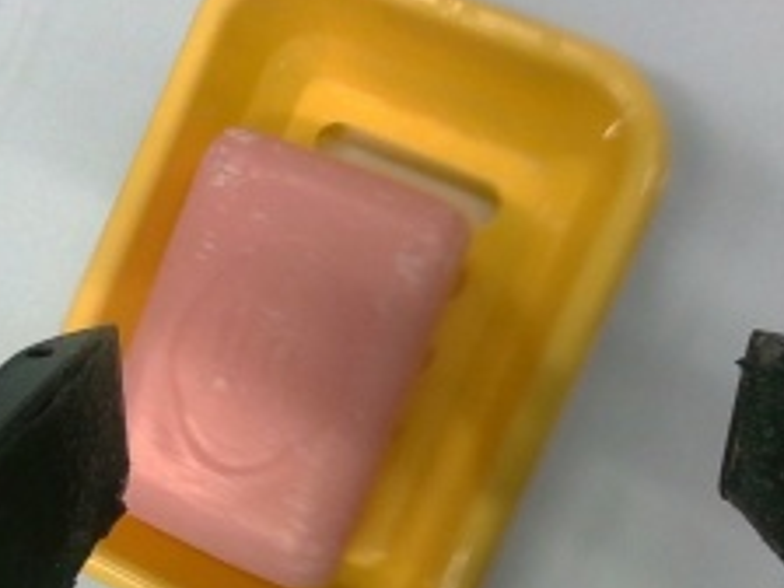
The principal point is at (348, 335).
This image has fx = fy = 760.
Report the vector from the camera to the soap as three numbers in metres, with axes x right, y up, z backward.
(-0.010, -0.008, -0.134)
